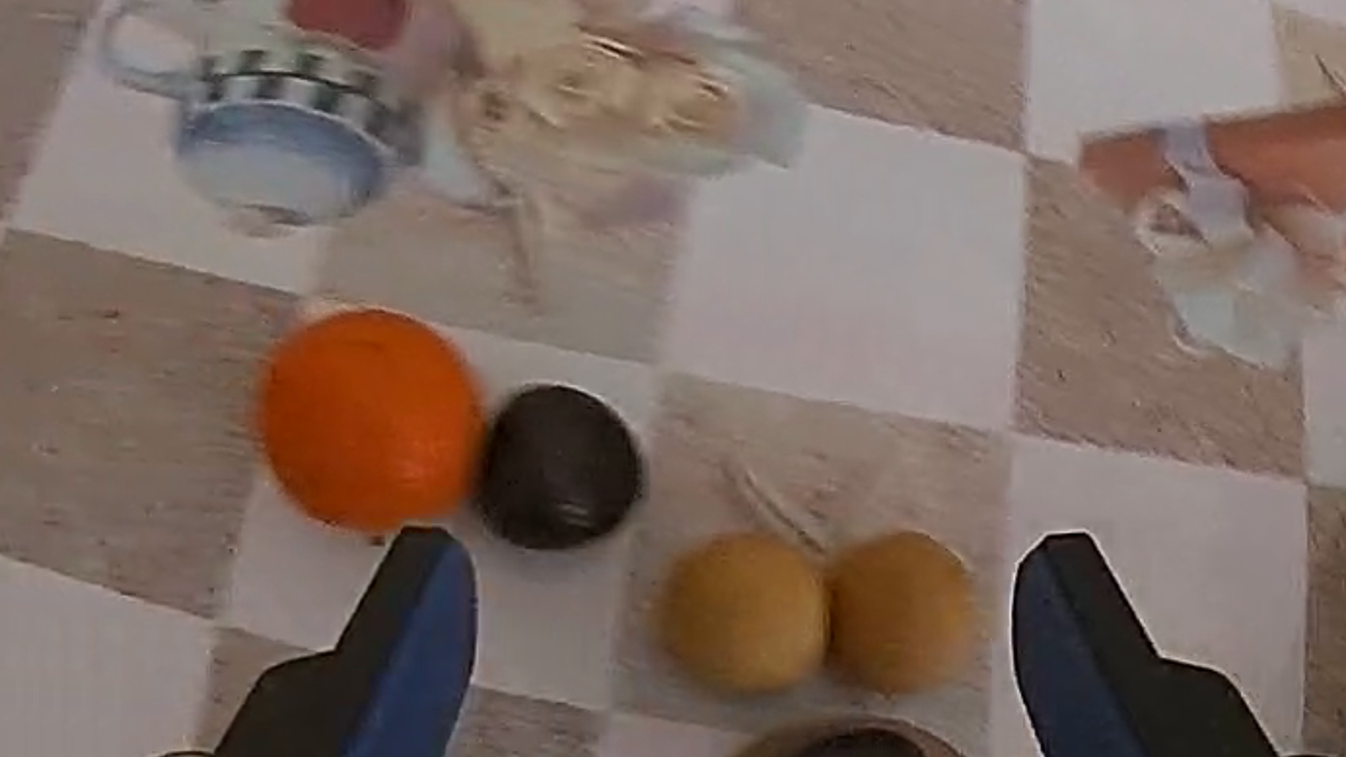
Does a tool sliding straight from the dark fruit @ (566, 469) to the tan fruit @ (901, 592) move toward the image's right edge? Yes.
If you rotated the image a full 360 degrees, which side of the tan fruit @ (901, 592) would the dark fruit @ (566, 469) be on, right or left? Left.
